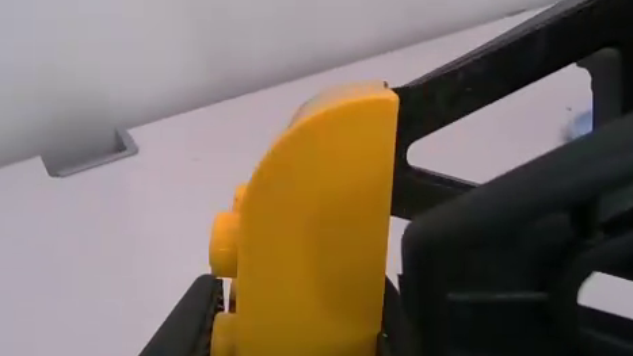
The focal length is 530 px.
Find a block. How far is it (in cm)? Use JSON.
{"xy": [315, 280], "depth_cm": 6.7}
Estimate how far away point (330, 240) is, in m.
0.067
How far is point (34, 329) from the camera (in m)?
0.284
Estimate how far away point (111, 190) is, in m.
0.372
